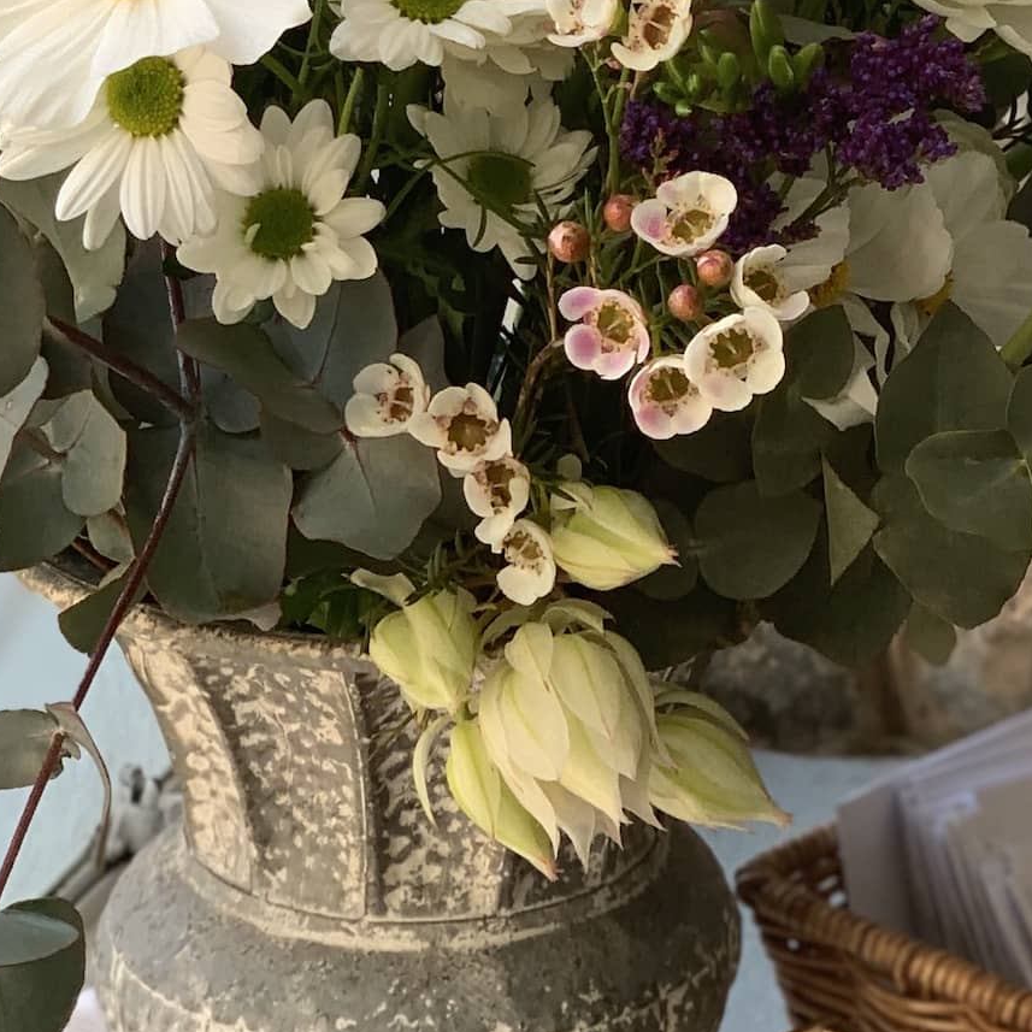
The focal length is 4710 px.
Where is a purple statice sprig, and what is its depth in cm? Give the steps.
Position in the image: (820, 124)
Edges: (634, 167), (982, 78)
Apparent size = √((982 - 634)² + (167 - 78)²) = 359 px
Real size ≈ 7.5 cm
Distance from the camera = focal length × real size / apparent size = 4710 × 7.5 / 359 = 98.4 cm
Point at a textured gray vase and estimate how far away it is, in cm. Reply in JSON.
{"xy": [377, 950], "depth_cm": 112.8}
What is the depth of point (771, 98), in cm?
98.9
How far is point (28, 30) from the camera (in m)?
0.94
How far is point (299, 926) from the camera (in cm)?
113.3
